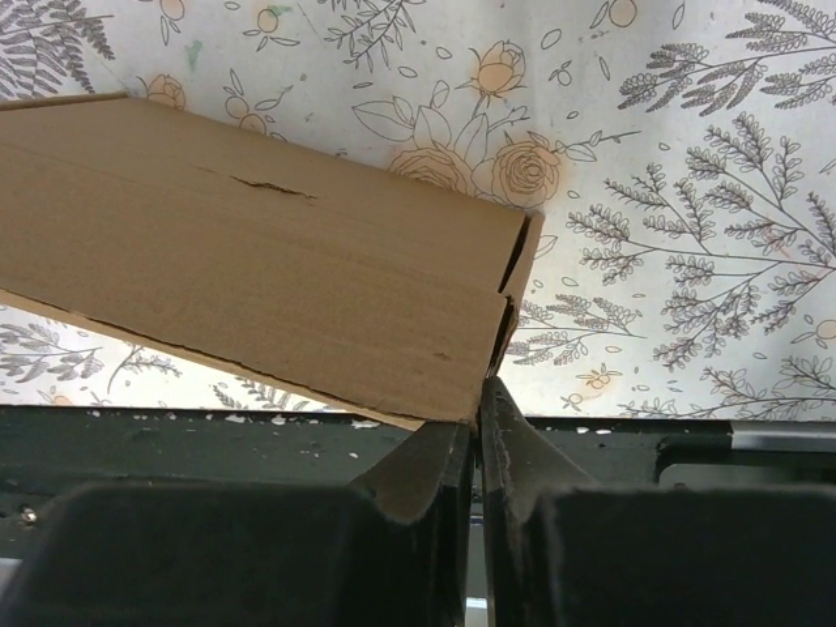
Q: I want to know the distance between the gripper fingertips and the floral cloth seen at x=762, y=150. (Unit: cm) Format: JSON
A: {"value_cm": 14.2}
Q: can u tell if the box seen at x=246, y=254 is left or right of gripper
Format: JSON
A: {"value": "left"}
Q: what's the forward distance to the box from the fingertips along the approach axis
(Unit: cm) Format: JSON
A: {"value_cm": 1.6}
